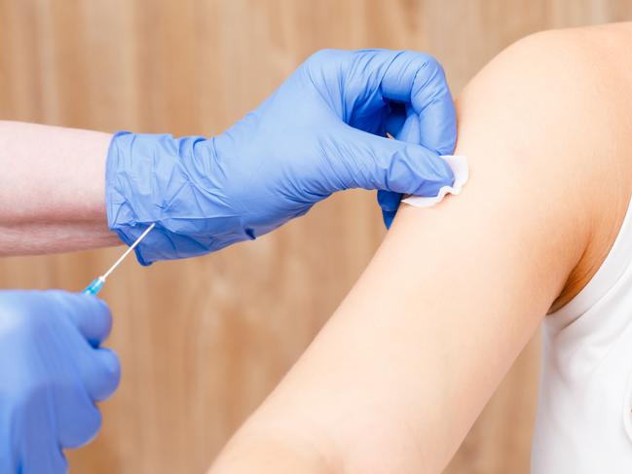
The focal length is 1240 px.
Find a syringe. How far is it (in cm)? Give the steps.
Location: (104, 276)
Endpoints: (87, 294), (155, 223)
Apparent size = sqrt((155 - 87)**2 + (294 - 223)**2) = 98 px
Real size ~ 4.7 cm
Depth = focal length * real size / apparent size = 1240 * 4.7 / 98 = 59.5 cm
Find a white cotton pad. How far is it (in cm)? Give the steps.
Location: (452, 190)
Endpoints: (415, 206), (466, 164)
Apparent size = sqrt((466 - 415)**2 + (206 - 164)**2) = 66 px
Real size ~ 2.9 cm
Depth = focal length * real size / apparent size = 1240 * 2.9 / 66 = 54.5 cm
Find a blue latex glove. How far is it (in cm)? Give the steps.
Location: (287, 155)
Endpoints: (109, 216), (451, 99)
Apparent size = sqrt((451 - 109)**2 + (216 - 99)**2) = 361 px
Real size ~ 18.0 cm
Depth = focal length * real size / apparent size = 1240 * 18.0 / 361 = 61.8 cm
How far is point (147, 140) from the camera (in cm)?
65.7
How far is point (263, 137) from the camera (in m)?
0.61
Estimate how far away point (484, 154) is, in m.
0.53
